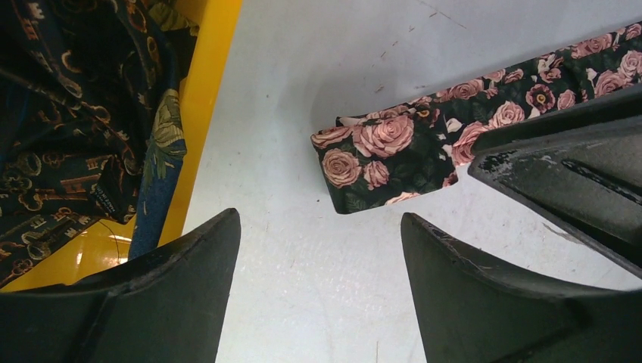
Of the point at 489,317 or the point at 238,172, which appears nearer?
the point at 489,317

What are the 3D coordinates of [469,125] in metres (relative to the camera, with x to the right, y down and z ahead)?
(0.100, -0.039, 0.222)

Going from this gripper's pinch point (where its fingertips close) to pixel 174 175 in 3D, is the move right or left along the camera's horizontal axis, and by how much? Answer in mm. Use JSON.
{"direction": "left", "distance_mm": 48}

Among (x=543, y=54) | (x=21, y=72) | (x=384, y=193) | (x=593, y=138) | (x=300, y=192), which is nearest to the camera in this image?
(x=21, y=72)

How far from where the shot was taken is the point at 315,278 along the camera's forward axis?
22.0 centimetres

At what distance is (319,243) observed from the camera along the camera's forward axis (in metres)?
0.217

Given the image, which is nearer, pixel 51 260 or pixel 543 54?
pixel 51 260

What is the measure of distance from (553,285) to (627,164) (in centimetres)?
9.0

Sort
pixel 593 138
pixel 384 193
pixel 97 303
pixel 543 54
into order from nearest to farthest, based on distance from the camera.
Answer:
pixel 97 303 → pixel 593 138 → pixel 384 193 → pixel 543 54

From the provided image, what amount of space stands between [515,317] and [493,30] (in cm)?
23.4

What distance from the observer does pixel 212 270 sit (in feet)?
0.372

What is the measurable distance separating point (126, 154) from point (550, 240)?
327mm

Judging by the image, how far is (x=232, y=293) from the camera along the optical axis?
0.669 ft

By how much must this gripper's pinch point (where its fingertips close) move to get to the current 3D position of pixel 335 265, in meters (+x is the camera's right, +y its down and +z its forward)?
(0.011, 0.039, 0.074)

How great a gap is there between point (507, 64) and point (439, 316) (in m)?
0.215

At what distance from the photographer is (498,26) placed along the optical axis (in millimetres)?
232

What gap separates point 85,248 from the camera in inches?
6.69

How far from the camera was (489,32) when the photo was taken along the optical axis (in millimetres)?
231

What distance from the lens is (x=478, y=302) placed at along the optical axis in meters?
0.076

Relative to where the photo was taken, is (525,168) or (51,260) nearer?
(525,168)

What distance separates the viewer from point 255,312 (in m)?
0.211

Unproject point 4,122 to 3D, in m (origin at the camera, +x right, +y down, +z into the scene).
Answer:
(-0.104, -0.020, 0.105)

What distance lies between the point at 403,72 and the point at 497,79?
75 mm

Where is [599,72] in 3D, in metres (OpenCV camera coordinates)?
(0.218, -0.086, 0.254)

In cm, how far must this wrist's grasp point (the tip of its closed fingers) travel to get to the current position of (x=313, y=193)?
6.1

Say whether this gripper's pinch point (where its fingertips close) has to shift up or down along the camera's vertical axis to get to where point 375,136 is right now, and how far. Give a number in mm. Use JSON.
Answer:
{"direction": "up", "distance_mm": 42}

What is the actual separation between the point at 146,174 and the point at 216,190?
0.232 feet
